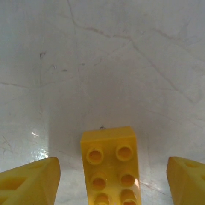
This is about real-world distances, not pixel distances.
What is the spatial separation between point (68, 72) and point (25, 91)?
0.099ft

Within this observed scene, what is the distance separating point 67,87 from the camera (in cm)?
10.9

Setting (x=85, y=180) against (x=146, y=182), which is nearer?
(x=85, y=180)

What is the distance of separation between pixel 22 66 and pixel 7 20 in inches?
1.10

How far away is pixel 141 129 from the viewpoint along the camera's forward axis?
0.369 feet

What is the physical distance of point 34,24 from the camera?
0.103m

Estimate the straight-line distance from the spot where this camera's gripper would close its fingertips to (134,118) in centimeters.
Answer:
3.5

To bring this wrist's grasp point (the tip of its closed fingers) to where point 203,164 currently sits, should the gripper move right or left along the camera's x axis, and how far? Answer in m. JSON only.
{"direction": "right", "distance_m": 0.041}

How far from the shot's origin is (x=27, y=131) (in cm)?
11.3

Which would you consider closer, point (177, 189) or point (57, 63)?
point (177, 189)

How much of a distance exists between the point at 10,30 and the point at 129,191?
120 mm

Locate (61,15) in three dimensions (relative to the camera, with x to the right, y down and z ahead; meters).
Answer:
(-0.025, -0.053, 0.103)

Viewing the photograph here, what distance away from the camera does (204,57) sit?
0.347ft

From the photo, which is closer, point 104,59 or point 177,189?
point 177,189

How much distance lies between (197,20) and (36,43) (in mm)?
102

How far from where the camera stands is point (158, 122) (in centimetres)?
11.2

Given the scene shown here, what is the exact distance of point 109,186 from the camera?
9.6cm

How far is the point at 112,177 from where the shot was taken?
3.75 inches

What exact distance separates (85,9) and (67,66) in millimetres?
36

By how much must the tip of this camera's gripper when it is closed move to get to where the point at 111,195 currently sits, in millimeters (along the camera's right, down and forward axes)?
(-1, 18, 4)

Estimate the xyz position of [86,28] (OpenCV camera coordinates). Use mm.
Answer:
(-9, -46, 103)

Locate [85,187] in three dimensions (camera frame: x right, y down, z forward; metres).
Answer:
(-0.012, 0.060, 0.118)

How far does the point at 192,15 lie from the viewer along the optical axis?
0.102 metres

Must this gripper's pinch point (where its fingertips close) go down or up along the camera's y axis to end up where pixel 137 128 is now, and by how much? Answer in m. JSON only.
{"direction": "up", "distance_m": 0.018}

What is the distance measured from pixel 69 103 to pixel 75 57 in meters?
0.030
